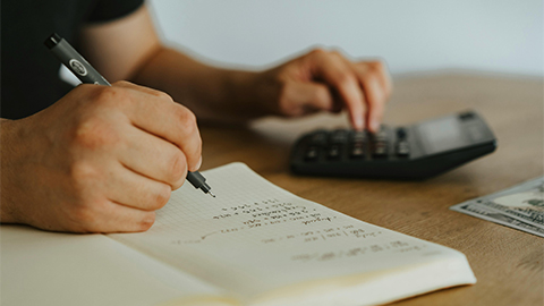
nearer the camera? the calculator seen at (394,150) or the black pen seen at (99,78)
black pen

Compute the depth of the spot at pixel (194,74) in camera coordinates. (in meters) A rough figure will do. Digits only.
0.68

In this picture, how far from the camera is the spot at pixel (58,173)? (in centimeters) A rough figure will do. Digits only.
37

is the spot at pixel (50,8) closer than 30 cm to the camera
No.

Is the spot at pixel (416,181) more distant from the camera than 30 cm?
Yes.

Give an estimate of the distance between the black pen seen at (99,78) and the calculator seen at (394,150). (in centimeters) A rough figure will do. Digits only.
20

